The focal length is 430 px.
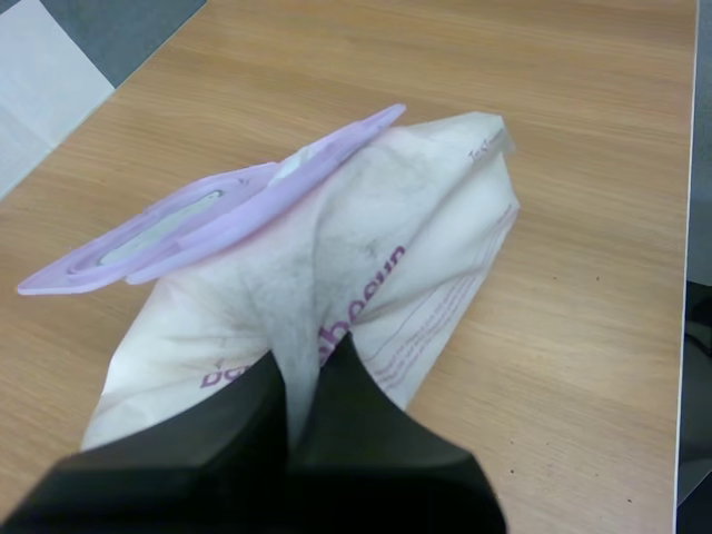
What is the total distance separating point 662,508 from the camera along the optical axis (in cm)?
19.4

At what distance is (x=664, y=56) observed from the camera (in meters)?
0.35

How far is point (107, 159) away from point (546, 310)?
326 mm

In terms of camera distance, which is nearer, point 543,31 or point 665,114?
point 665,114

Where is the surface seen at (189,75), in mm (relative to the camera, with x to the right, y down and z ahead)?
(-152, -166, 375)

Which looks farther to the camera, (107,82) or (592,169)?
(107,82)

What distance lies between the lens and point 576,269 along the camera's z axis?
10.13 inches

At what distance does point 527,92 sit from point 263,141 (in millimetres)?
210

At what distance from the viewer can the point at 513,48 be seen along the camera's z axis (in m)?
0.37

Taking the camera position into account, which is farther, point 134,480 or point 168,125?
point 168,125

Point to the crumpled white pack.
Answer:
[423, 256]

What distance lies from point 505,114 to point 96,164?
311mm

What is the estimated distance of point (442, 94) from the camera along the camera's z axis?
0.34 meters

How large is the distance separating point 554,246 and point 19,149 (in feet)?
1.25

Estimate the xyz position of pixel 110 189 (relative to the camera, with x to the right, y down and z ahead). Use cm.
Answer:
(-18.2, -5.4, 30.9)

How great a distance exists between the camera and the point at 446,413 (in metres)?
0.22

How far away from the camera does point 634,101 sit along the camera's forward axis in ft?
1.07

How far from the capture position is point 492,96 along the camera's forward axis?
0.34 m
